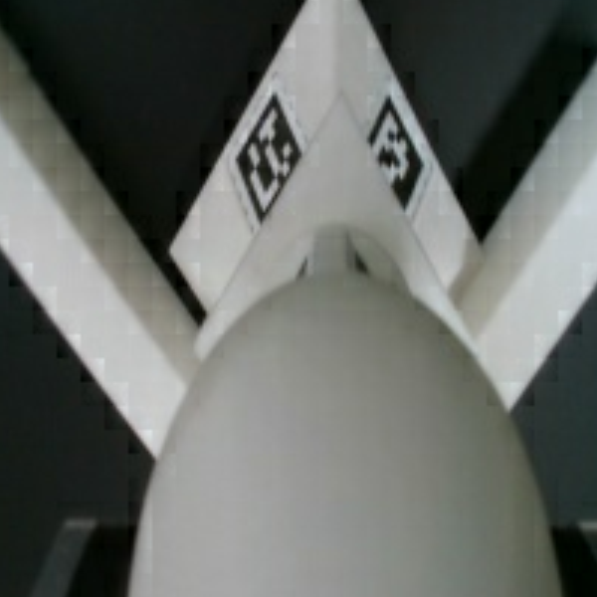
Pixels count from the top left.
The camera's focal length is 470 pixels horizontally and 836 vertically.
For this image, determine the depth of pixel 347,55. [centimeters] ~16.7 cm
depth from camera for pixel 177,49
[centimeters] ~17.5 cm
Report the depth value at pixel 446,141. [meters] ~0.180 m
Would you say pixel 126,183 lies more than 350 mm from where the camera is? No
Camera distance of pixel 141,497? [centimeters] ~21.0 cm
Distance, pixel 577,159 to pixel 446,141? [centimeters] ~4.4 cm
